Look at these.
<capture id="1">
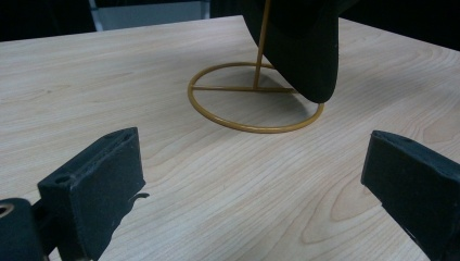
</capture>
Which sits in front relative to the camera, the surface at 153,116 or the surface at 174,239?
The surface at 174,239 is nearer the lens.
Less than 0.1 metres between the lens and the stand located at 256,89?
No
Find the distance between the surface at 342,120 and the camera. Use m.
Close to 0.249 metres.
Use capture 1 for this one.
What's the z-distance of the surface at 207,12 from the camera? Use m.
I'd estimate 1.741 metres.
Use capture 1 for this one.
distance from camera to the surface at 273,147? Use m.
0.211 metres.
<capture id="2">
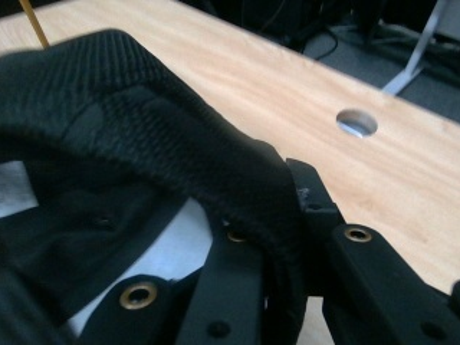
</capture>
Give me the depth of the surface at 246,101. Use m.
I'd estimate 0.394 metres.
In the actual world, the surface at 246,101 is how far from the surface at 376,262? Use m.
Roughly 0.350 metres.
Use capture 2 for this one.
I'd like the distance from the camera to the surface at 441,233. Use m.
It's 0.270 metres away.
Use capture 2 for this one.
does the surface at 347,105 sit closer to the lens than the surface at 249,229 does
No
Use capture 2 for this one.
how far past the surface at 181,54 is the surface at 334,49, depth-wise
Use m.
1.274 metres farther.
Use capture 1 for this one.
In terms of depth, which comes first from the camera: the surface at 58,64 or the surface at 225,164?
The surface at 225,164.
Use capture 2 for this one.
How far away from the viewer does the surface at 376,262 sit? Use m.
0.061 metres.
